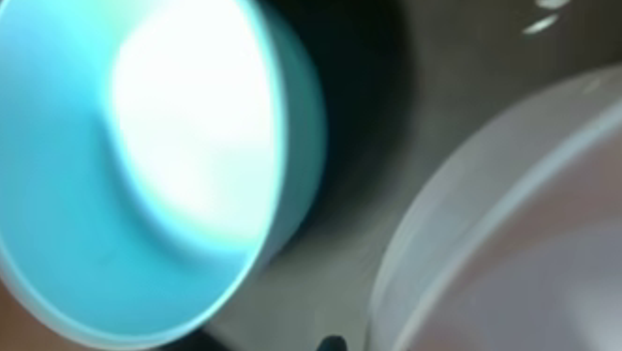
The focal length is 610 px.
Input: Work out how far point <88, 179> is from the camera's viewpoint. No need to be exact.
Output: 23cm.
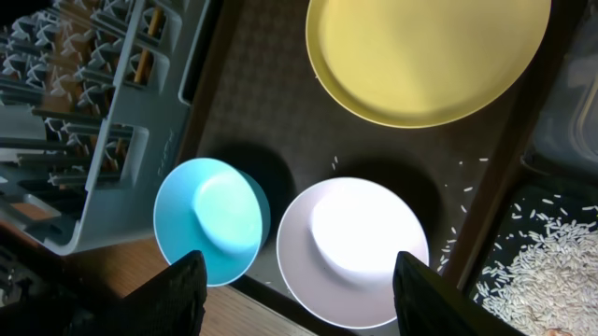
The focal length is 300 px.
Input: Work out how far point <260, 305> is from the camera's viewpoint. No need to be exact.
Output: 31cm.
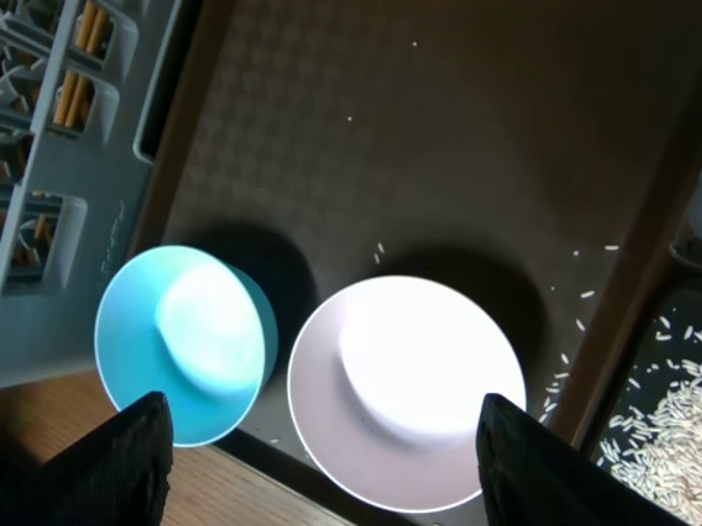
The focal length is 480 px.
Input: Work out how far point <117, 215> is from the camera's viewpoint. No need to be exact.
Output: 31cm.
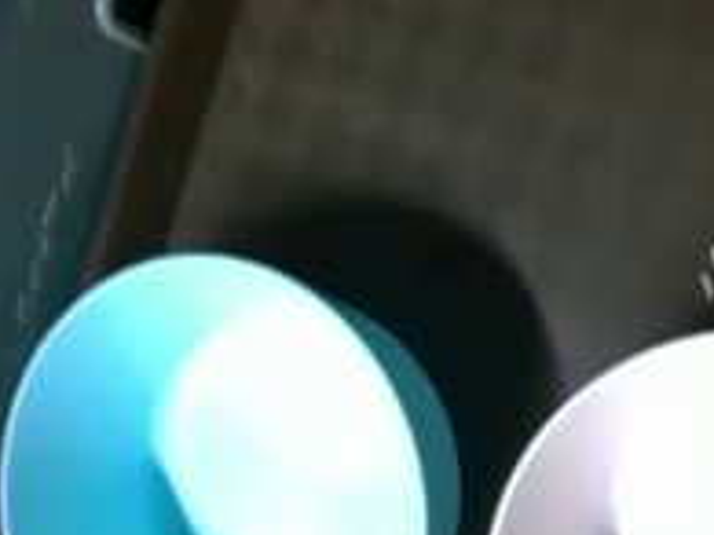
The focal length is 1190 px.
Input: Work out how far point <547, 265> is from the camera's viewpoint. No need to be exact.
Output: 30cm.
